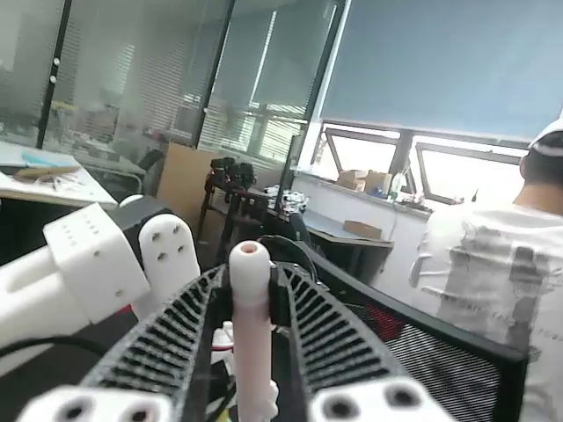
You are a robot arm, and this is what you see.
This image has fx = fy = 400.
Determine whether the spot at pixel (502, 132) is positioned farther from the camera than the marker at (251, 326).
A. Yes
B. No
A
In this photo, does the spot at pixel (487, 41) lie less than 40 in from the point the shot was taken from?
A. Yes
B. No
B
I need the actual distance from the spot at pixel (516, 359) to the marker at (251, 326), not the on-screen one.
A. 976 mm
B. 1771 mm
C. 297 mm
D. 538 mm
D
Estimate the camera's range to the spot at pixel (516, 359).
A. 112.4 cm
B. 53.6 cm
B
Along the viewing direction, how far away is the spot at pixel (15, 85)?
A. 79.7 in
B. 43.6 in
A
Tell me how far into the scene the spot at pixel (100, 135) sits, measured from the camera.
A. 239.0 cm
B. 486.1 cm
A
